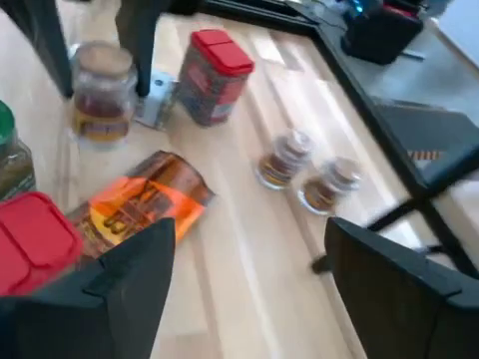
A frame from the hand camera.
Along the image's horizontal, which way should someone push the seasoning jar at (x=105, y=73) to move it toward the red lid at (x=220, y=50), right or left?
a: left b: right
b: right
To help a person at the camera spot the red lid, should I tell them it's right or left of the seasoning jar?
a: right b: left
a: right
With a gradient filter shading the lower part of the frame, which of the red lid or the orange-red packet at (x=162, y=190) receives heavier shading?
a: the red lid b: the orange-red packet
b: the orange-red packet
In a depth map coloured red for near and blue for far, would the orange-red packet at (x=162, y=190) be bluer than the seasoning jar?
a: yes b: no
a: yes
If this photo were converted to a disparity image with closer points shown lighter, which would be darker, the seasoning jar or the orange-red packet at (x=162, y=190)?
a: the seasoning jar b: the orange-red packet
b: the orange-red packet
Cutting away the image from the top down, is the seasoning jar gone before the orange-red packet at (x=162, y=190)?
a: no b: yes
b: yes
